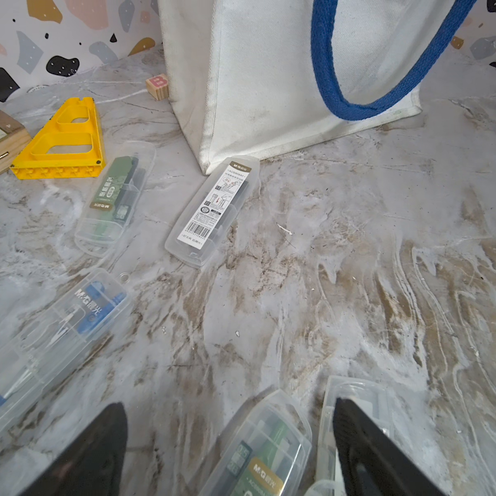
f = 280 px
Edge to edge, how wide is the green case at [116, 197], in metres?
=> 0.041 m
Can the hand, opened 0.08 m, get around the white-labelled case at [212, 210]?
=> Yep
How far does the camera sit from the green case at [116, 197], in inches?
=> 10.6 in
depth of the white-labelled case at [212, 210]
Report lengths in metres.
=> 0.262 m
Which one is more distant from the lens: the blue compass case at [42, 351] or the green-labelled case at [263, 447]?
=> The blue compass case
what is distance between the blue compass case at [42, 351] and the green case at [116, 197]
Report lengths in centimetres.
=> 13.8 cm
